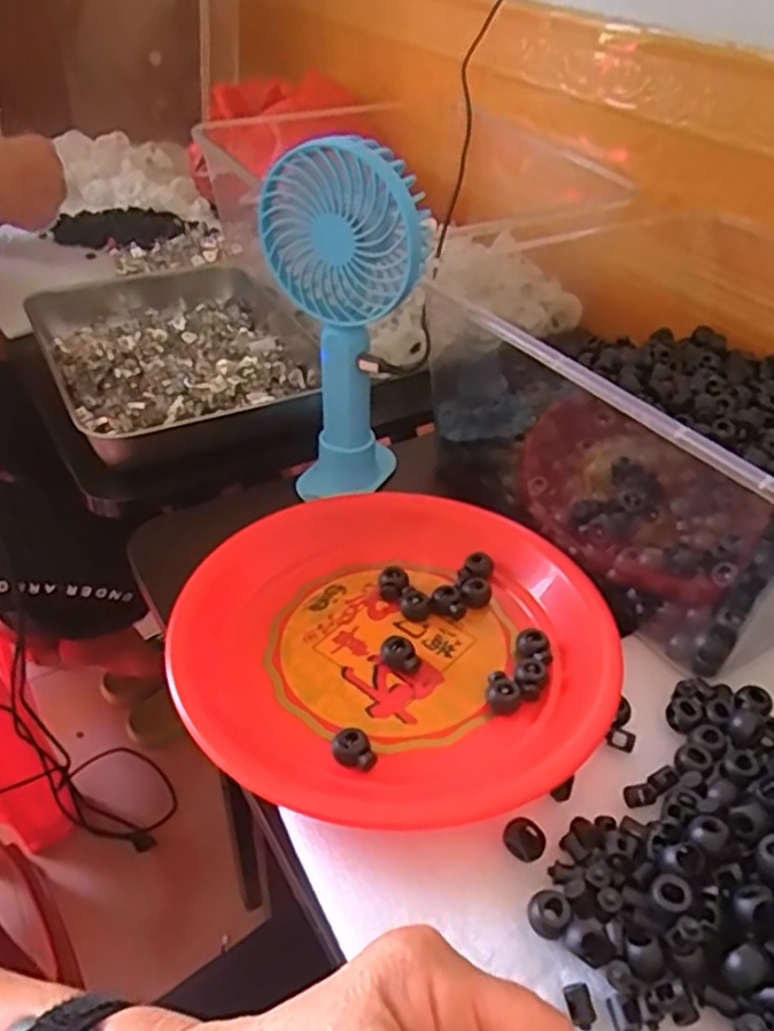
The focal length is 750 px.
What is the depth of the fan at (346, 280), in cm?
48.1
